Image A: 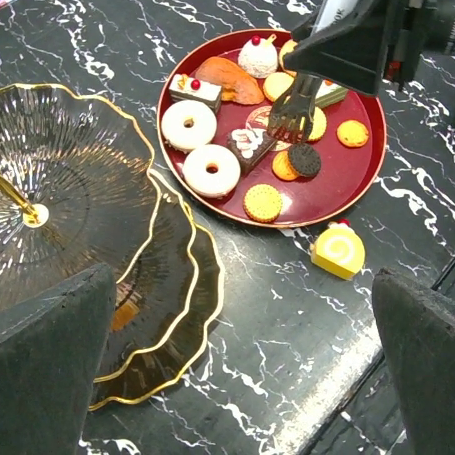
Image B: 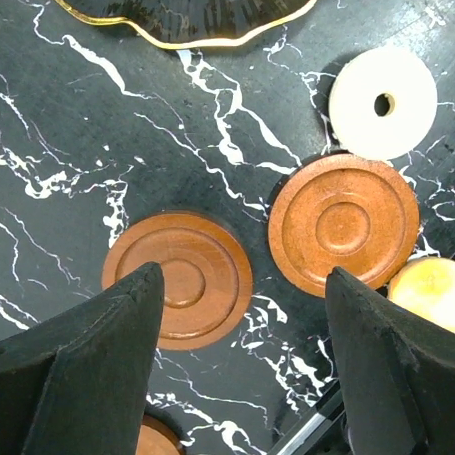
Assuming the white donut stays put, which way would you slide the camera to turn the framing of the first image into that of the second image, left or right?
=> left
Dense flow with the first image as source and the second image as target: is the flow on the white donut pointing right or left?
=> right
